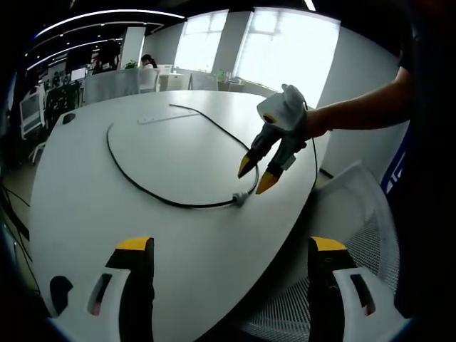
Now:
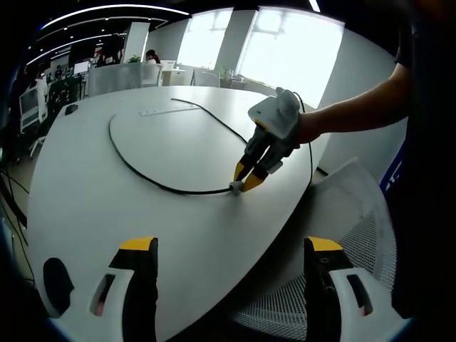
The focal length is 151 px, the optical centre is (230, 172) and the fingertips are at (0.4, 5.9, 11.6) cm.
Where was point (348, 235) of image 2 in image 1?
[351, 238]
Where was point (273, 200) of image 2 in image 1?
[277, 207]
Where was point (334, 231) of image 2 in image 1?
[337, 235]
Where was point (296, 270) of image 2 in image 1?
[301, 274]
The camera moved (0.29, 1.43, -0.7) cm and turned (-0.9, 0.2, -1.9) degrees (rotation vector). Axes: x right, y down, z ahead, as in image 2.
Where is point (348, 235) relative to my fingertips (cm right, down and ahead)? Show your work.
In image 1: (351, 238)
Lens distortion: too large to triangulate
Depth ≈ 18.6 cm
Right of the camera ≈ 20.6 cm
Down from the camera ≈ 11.1 cm
Offset = (right, down, depth) - fingertips = (20.6, 11.1, 18.6) - (0.4, 5.9, 11.6) = (20.2, 5.2, 7.0) cm
Would the fingertips close on that exact spot? no
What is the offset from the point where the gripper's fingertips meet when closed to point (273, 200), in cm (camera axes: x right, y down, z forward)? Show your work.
In image 1: (277, 207)
Lens distortion: small
With the camera's turn undone = (277, 207) rotated by (0.9, -0.2, 1.9) degrees = (275, 206)
Shift in y = 206 - 200 = 6 px, too small to triangulate
Depth ≈ 31.7 cm
Right of the camera ≈ 9.3 cm
Down from the camera ≈ 6.2 cm
Offset = (right, down, depth) - fingertips = (9.3, 6.2, 31.7) - (0.4, 5.9, 11.6) = (8.9, 0.3, 20.1) cm
Would the fingertips close on that exact spot? no
